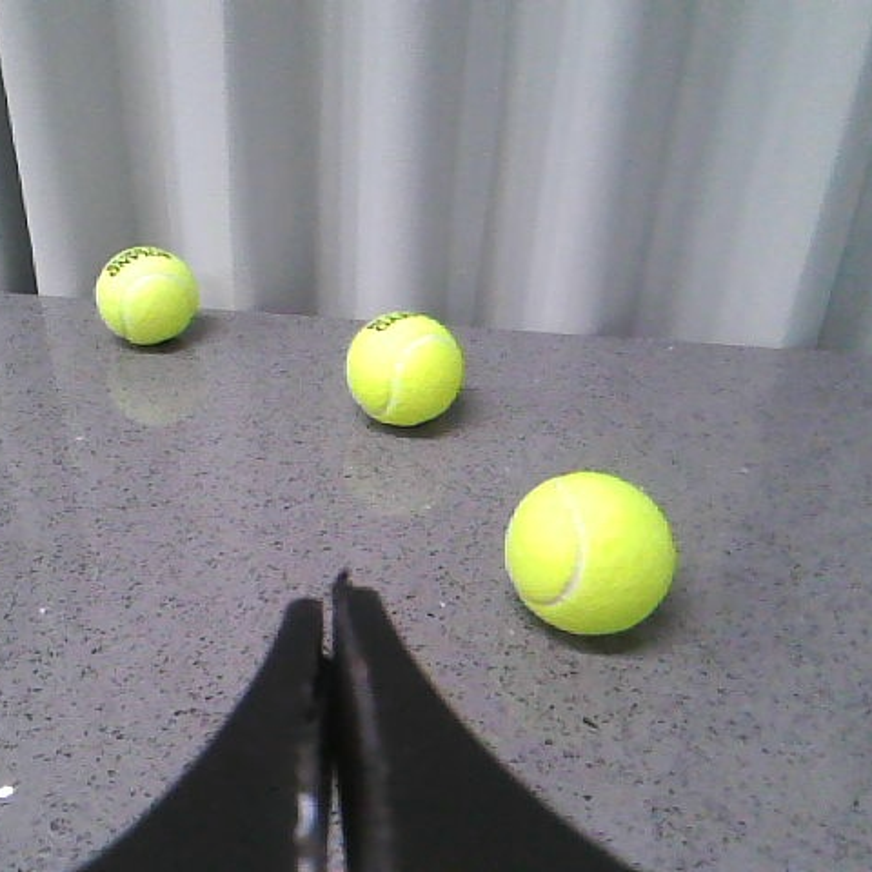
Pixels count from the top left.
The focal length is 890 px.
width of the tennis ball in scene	6.8cm
